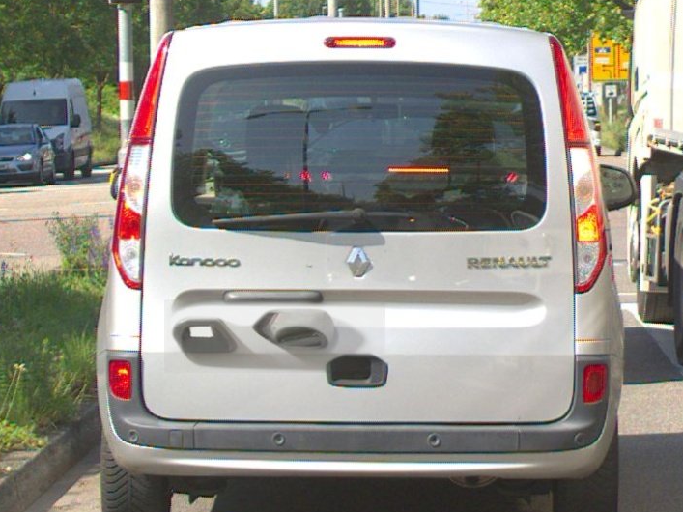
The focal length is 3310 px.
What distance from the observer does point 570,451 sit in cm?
1070

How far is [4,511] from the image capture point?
11.2 meters

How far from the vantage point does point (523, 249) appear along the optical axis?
1072 centimetres

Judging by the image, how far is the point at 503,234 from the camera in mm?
10728

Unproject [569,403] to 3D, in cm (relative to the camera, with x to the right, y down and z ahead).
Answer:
(74, 48, 1076)

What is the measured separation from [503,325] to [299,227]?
2.40 feet

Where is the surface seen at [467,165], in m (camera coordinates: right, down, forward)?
(0.47, -0.34, 12.46)

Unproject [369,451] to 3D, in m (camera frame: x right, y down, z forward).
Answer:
(0.09, 0.62, 10.67)

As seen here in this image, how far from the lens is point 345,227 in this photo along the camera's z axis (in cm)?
1062

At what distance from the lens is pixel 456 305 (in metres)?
10.7

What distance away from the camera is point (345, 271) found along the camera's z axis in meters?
10.7

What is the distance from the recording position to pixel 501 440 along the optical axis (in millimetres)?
10670

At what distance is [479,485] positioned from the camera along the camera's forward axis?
35.4 feet

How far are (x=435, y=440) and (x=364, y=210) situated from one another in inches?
30.2

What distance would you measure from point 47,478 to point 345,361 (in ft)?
6.47
